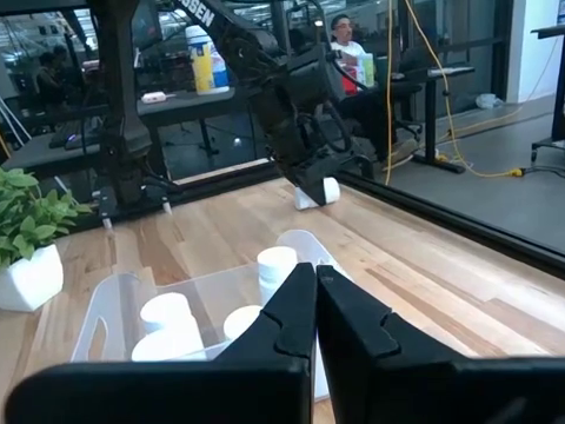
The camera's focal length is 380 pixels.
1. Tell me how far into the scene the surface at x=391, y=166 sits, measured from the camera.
3.457 m
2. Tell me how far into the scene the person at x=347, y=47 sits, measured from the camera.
2.717 m
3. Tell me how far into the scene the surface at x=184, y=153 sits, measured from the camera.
3.134 m
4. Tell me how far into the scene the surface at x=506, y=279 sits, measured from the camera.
0.384 m
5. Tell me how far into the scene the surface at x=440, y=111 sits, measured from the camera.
3.756 m
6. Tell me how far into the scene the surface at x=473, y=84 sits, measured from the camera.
4.286 m
